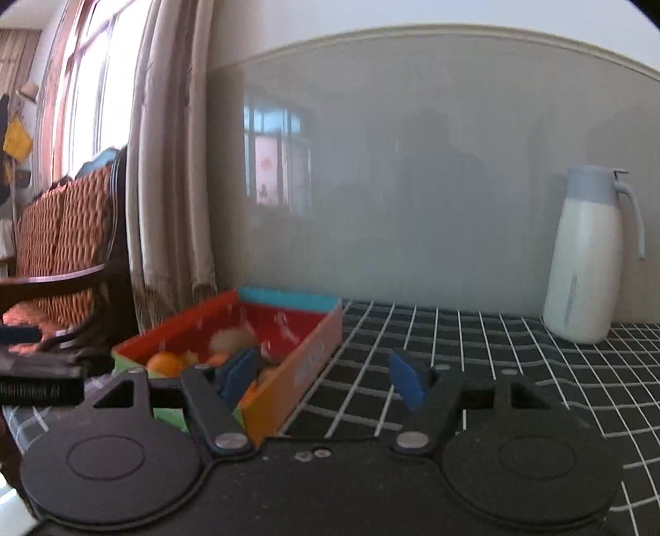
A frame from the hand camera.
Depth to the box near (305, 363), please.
281 mm
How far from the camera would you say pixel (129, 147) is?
543 mm
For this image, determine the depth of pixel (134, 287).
609 mm
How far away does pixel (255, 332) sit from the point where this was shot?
420 mm
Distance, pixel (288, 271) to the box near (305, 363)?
370 mm
